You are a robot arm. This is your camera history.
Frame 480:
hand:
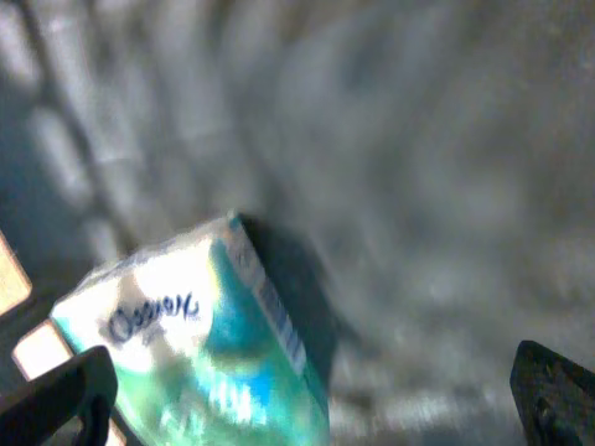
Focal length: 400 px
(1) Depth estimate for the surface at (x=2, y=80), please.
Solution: 0.114 m
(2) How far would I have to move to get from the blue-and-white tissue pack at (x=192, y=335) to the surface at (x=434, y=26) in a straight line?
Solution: 0.098 m
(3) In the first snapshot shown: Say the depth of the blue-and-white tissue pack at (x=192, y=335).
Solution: 0.107 m
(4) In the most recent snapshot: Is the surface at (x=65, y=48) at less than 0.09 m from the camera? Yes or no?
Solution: no
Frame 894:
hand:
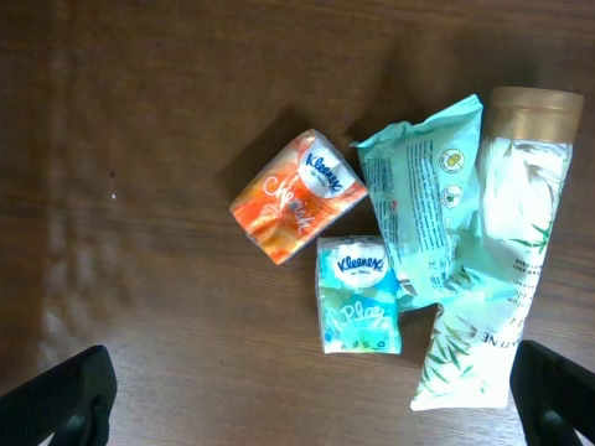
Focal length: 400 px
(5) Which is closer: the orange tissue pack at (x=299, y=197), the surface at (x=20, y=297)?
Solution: the orange tissue pack at (x=299, y=197)
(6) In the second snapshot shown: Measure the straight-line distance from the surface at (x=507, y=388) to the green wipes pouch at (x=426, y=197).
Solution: 0.140 m
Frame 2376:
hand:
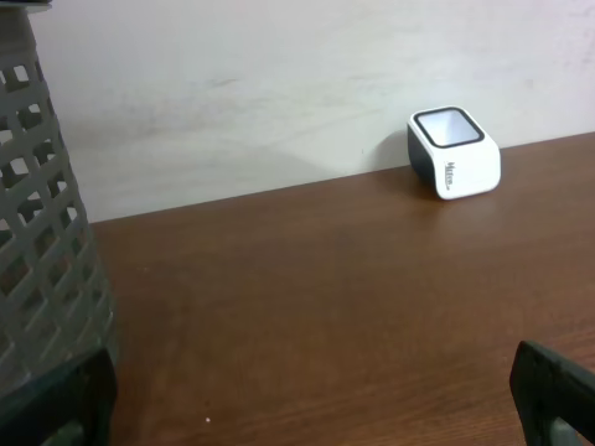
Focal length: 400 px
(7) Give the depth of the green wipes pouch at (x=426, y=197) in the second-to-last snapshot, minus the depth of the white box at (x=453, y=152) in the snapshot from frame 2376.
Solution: -0.268 m
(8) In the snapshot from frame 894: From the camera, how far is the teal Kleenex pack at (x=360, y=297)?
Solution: 0.252 m
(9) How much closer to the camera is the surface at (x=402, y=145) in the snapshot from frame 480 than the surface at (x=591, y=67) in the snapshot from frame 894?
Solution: 0.133 m
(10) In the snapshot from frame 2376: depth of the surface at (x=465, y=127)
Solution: 0.527 m
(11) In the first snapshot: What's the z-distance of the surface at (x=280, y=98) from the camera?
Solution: 0.107 m
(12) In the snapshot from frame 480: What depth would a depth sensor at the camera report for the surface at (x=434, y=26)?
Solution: 0.094 m
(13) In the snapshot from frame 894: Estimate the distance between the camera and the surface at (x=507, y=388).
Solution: 0.251 m
